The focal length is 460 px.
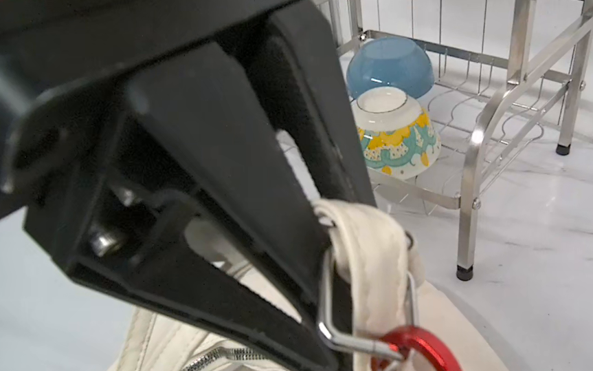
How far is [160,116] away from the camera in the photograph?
7.8cm

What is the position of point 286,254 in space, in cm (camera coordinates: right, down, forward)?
(-0.1, 1.2, 8.8)

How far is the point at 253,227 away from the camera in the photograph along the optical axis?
0.280 feet

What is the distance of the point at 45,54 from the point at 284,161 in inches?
1.55

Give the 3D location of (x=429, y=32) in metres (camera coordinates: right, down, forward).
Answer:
(0.212, -0.221, 0.733)

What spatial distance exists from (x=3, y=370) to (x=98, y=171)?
469 mm

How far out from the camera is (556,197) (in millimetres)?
470

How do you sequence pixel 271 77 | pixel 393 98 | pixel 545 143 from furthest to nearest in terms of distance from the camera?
1. pixel 545 143
2. pixel 393 98
3. pixel 271 77

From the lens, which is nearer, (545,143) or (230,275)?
(230,275)

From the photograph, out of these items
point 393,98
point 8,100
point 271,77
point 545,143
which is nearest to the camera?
point 8,100

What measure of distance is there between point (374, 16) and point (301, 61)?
30.27 inches

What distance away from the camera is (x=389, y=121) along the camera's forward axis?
456 mm

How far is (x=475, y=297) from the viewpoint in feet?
1.31

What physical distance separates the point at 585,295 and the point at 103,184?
16.32 inches

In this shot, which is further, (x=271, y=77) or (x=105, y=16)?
(x=271, y=77)

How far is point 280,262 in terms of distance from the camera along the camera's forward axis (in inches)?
3.48

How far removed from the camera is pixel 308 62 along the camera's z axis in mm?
106

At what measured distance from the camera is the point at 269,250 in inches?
3.43

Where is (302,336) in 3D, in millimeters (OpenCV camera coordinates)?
(2, 33, 105)

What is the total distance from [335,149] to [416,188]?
0.31 metres

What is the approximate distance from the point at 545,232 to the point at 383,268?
42.0 centimetres

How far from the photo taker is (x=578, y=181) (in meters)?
0.48
